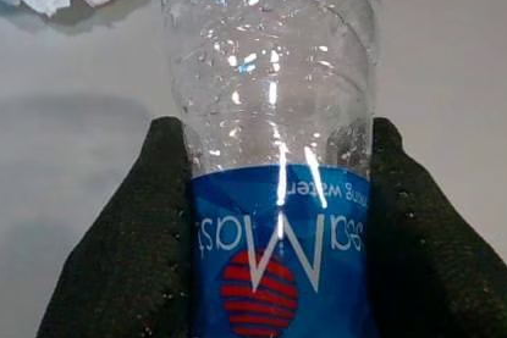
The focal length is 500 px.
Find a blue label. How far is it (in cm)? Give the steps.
Position in the image: (280, 238)
Edges: (194, 264), (364, 259)
Size in pixels = sqrt((364 - 194)**2 + (264 - 259)**2) = 170 px
Physical size ~ 2.4 cm
Depth = focal length * physical size / size in pixels = 500 * 2.4 / 170 = 7.1 cm
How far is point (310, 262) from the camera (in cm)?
6.6
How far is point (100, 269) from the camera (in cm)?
6.1
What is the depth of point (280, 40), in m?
0.082
